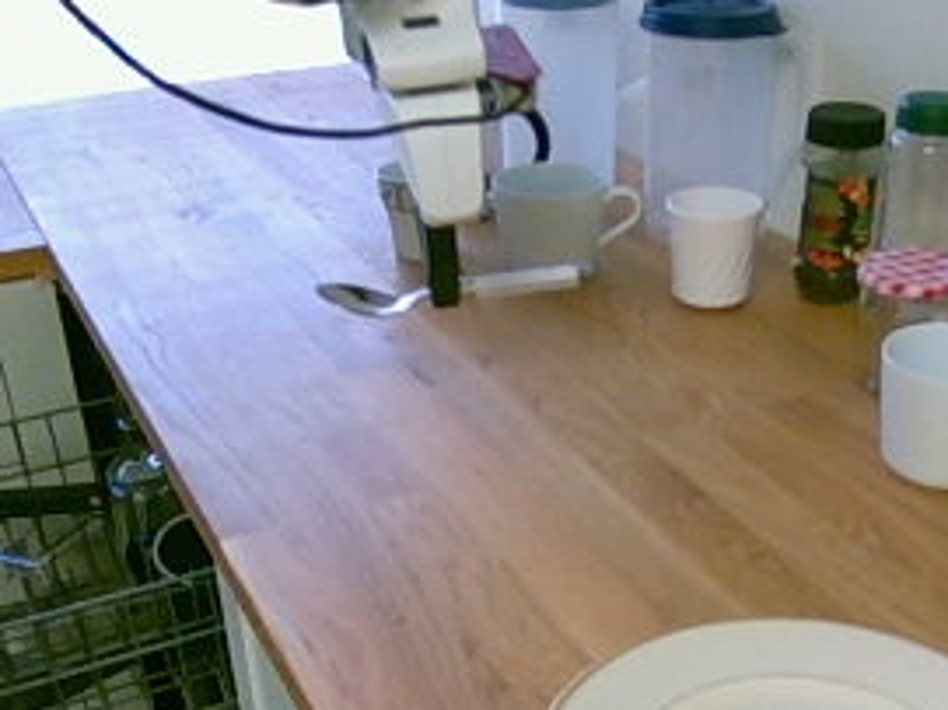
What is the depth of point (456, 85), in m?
0.784
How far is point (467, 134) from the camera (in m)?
0.784
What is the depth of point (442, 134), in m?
0.781
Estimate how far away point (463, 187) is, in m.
0.799
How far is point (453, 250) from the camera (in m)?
0.912
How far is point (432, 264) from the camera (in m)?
0.916
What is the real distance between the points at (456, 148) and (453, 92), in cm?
3.1
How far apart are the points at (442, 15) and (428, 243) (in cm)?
15.9
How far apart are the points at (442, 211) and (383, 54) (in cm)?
9.3
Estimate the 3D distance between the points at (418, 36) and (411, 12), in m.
0.023
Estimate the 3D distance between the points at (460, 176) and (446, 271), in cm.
13.3
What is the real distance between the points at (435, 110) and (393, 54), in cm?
3.7
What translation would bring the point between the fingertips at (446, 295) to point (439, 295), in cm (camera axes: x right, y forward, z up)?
-0.4, -1.2, -0.2
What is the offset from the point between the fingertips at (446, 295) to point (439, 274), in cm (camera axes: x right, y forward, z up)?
-0.2, -2.4, 1.0
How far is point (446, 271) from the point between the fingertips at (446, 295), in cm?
2.8
